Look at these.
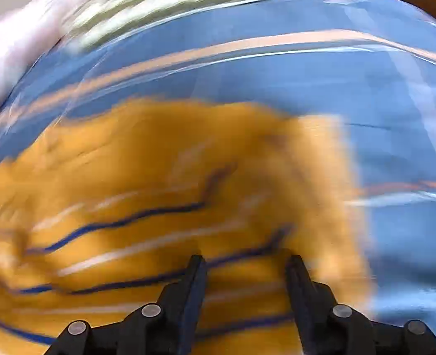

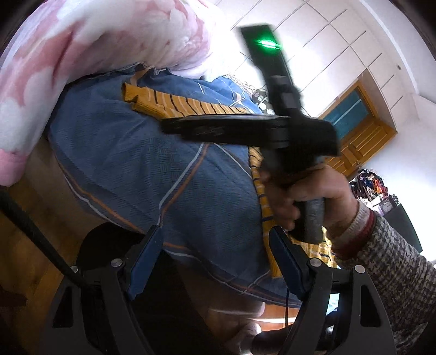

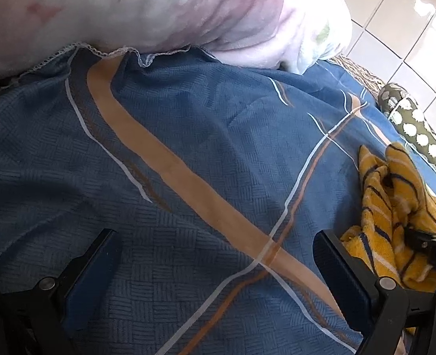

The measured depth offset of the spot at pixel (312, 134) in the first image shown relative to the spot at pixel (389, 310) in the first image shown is 5.0 cm.
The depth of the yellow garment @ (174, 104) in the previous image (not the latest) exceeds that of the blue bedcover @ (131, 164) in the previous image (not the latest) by 8.6 cm.
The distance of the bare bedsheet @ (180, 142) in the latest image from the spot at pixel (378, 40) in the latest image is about 226.0 cm.
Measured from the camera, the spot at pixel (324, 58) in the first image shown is 26.3 cm away.
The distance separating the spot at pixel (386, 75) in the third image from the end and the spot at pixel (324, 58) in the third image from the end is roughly 7.6 cm.
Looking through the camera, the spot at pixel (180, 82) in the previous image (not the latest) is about 32.8 cm away.
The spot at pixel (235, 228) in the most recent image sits 16.1 cm from the camera.
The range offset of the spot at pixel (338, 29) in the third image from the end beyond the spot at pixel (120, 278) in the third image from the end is 14.3 cm.
